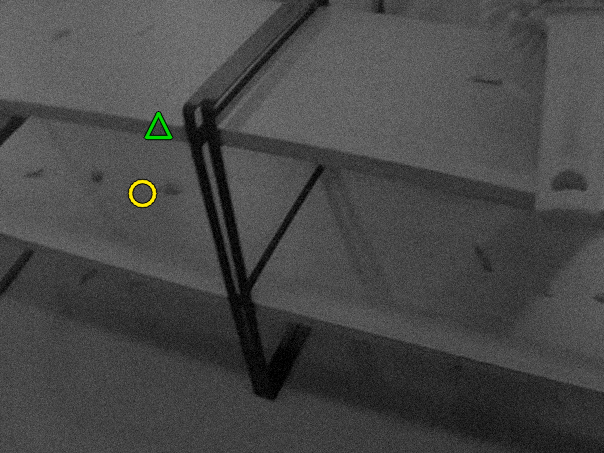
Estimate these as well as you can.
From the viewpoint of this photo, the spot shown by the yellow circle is 0.69 m away.
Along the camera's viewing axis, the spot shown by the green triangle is 0.46 m out.
